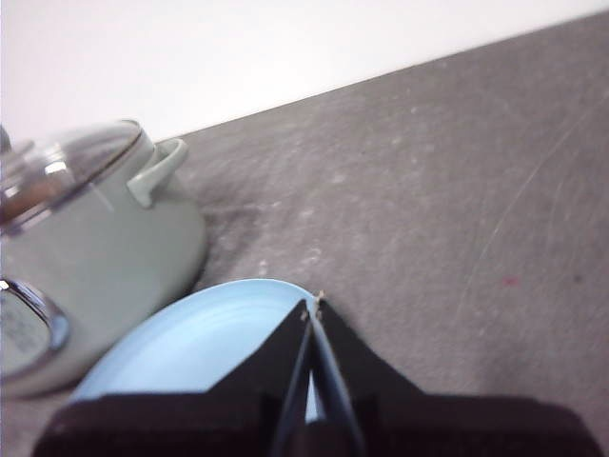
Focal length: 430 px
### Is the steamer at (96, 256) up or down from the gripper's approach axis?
To aim directly at the steamer at (96, 256), the end effector must shift, in its own frame, down.

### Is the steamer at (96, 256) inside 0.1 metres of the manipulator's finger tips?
No

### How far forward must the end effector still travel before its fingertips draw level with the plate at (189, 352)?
Measured along the approach axis, the fingertips are short of the plate at (189, 352) by 155 millimetres.

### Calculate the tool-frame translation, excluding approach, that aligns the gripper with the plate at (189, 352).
Aligning the claw with the plate at (189, 352) in gripper coordinates takes 92 millimetres left and 135 millimetres down.

